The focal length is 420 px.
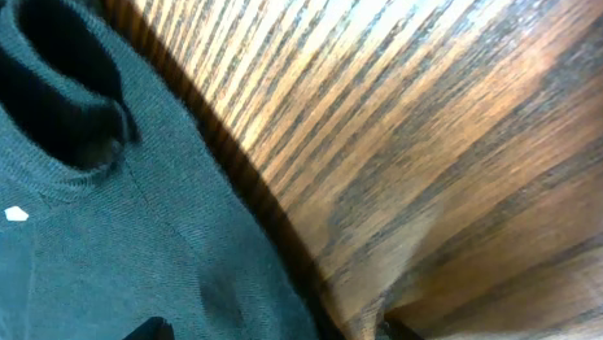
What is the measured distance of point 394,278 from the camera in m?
0.087

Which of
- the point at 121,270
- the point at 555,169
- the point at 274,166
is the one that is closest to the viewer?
the point at 555,169

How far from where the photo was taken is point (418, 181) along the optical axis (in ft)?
0.238

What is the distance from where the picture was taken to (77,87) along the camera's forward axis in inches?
3.07

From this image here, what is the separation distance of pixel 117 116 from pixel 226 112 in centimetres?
2.3

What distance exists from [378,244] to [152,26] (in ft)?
0.196

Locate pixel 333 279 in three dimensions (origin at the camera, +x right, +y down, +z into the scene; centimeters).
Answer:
(0.7, 2.5, 9.4)

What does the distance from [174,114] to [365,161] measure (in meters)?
0.038

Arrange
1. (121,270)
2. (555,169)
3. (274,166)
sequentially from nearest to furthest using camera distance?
(555,169), (274,166), (121,270)

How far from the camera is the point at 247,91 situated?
77 mm

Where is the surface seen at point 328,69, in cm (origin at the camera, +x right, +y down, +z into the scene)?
(0.4, -1.6, 6.8)

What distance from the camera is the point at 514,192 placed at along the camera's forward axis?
0.067 meters

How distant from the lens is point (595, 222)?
0.064 metres

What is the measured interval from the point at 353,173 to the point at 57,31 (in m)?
0.062

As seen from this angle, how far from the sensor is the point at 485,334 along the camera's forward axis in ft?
0.278

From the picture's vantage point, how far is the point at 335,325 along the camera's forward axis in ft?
0.338

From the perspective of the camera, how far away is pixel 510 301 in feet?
0.257

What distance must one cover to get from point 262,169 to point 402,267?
3.4 cm

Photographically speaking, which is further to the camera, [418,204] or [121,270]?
[121,270]

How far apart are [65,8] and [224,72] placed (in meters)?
0.031

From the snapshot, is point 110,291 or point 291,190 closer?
point 291,190

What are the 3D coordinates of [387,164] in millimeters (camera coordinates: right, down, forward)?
(15, -1, 73)

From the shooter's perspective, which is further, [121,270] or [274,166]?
[121,270]
